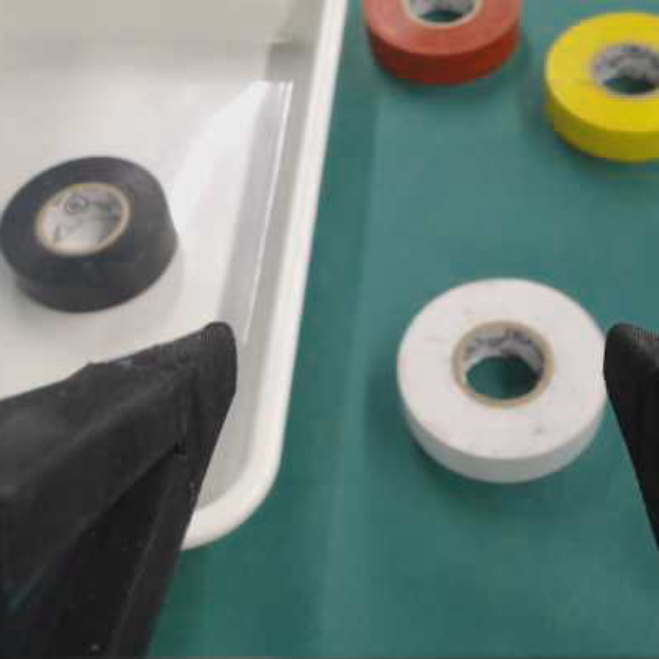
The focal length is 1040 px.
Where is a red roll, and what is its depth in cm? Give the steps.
Pixel: (443, 10)
Endpoints: (366, 16), (518, 16)
Size in the image = 518 - 366 = 152 px
Physical size ≈ 7.0 cm
Distance = focal length · physical size / size in the image = 1040 · 7.0 / 152 = 47.9 cm
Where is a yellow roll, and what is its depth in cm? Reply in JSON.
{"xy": [631, 77], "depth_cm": 47.8}
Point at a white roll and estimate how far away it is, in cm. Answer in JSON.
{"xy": [490, 438], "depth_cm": 35.7}
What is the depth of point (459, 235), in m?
0.433
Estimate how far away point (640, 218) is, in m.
0.433
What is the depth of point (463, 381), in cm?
37.3
